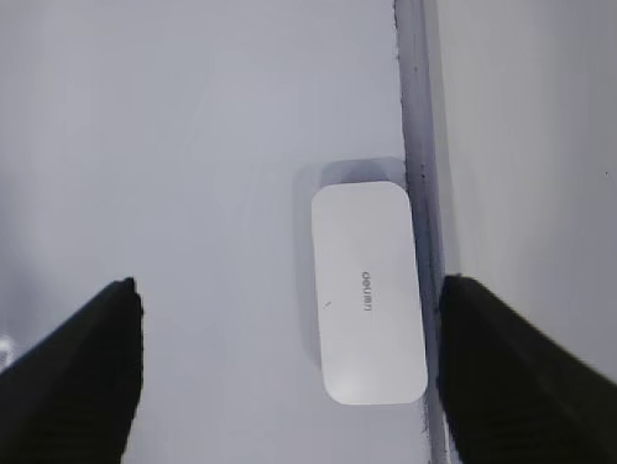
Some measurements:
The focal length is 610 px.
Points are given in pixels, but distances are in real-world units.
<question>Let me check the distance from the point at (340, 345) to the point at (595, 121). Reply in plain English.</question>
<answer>I'd say 0.220m.</answer>
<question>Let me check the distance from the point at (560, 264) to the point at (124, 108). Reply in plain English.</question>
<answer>I'd say 0.311m.</answer>
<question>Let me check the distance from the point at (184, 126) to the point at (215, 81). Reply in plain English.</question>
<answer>I'd say 0.039m.</answer>
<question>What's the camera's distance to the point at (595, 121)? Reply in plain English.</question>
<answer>Close to 0.398m.</answer>
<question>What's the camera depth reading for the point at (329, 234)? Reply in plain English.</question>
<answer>Depth: 0.377m.</answer>
